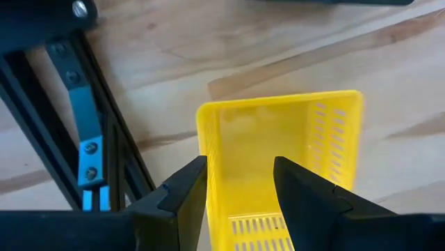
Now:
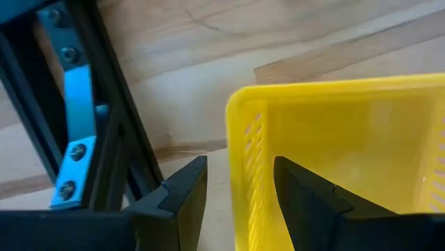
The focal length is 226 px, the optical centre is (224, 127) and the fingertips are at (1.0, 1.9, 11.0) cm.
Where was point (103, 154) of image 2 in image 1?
[108, 148]
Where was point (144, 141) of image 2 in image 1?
[129, 137]
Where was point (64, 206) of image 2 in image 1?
[92, 183]
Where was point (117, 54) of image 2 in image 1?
[104, 74]
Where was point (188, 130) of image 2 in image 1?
[161, 127]
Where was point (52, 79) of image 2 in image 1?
[45, 93]
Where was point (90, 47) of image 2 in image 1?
[88, 71]
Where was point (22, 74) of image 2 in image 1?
[23, 90]
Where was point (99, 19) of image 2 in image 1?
[89, 47]
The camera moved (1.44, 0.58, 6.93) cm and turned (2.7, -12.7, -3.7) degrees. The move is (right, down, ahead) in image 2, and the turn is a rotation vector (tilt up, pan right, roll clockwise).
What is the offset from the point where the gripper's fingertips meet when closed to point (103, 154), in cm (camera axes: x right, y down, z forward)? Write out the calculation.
Same point in image 1: (108, 148)
Lens distortion: small
With the camera's turn undone = (108, 148) rotated by (-2.7, 12.7, 3.7) degrees = (164, 151)
Parallax in x = 164 − 103 = 61 px
Pixels from centre = 164 − 224 = -60 px
Depth = (focal length × move right − pixels from centre × move ahead) / parallax = (226 × 1.44 − (-60) × 6.93) / 61 = (325.44 − (-415.8)) / 61 = 741.24 / 61 = 12.2 cm
Right of the camera = (x − centre x) × depth / focal length = (103 − 224) × 12.2 / 226 = -6.5 cm
Down from the camera = (y − centre y) × depth / focal length = (154 − 127) × 12.2 / 226 = 1.5 cm
From the fingertips = (right, down, depth) − fingertips = (-6.5, 1.5, 12.2) − (1.0, 1.9, 11.0) = (-7.5, -0.4, 1.2) cm
Between the fingers? no
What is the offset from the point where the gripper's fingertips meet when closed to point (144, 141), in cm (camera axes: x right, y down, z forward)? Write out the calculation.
Same point in image 1: (129, 137)
Lens distortion: small
With the camera's turn undone = (129, 137) rotated by (-2.7, 12.7, 3.7) degrees = (183, 143)
Parallax in x = 183 − 144 = 39 px
Pixels from centre = 183 − 224 = -41 px
Depth = (focal length × move right − pixels from centre × move ahead) / parallax = (226 × 1.44 − (-41) × 6.93) / 39 = (325.44 − (-284.13)) / 39 = 609.57 / 39 = 15.6 cm
Right of the camera = (x − centre x) × depth / focal length = (144 − 224) × 15.6 / 226 = -5.5 cm
Down from the camera = (y − centre y) × depth / focal length = (141 − 127) × 15.6 / 226 = 1.0 cm
From the fingertips = (right, down, depth) − fingertips = (-5.5, 1.0, 15.6) − (1.0, 1.9, 11.0) = (-6.5, -0.9, 4.6) cm
Between the fingers? no
